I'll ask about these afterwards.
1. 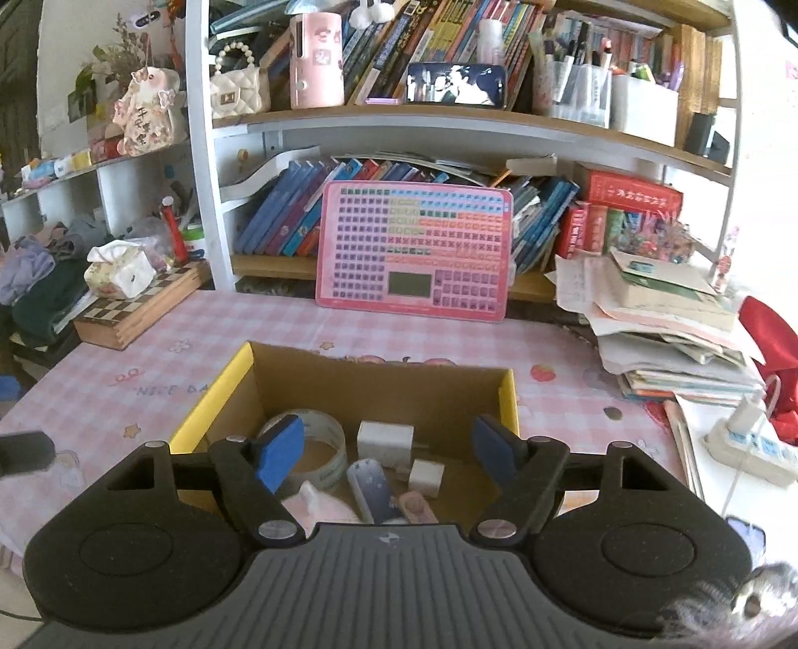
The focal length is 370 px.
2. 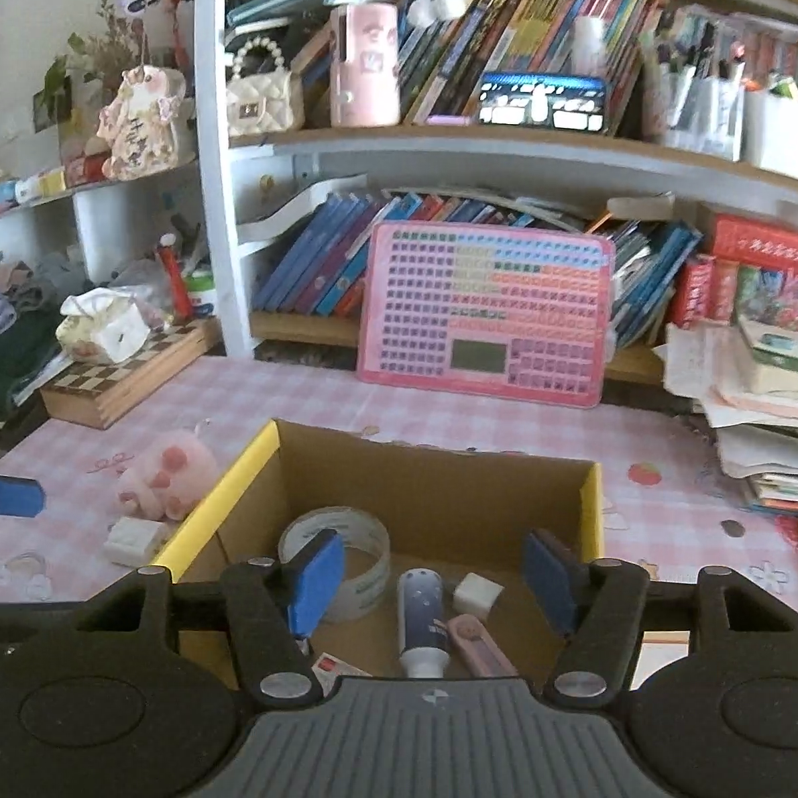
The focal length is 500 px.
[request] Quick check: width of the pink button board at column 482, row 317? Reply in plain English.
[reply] I'd put it at 21.6 cm.
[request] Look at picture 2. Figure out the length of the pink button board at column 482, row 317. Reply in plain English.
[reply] I make the pink button board at column 482, row 317 about 31.7 cm.
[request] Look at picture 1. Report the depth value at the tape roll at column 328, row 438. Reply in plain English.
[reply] 36.6 cm or so.
